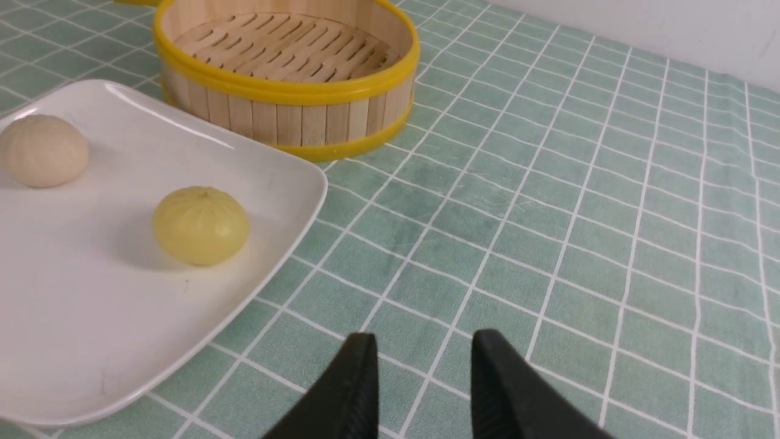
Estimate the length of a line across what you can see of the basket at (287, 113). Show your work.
Real size ~ 20.4 cm
Edges: (162, 81), (414, 81)
Size in the image = 414 - 162 = 252 px
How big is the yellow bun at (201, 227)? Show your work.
Real size ~ 4.8 cm
Edges: (201, 186), (201, 266)
Size in the image = 266 - 186 = 80 px
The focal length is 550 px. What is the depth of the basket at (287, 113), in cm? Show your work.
Distance from the camera = focal length * real size / size in the image = 550 * 20.4 / 252 = 44.5 cm
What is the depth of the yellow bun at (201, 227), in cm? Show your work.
Distance from the camera = focal length * real size / size in the image = 550 * 4.8 / 80 = 33.0 cm
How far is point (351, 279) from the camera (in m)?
0.361
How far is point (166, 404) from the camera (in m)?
0.283
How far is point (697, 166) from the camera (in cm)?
52.3
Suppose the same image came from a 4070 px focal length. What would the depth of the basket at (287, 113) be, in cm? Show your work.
Distance from the camera = focal length * real size / size in the image = 4070 * 20.4 / 252 = 329.5 cm
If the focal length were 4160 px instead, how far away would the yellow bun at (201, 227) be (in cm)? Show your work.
Distance from the camera = focal length * real size / size in the image = 4160 * 4.8 / 80 = 249.6 cm
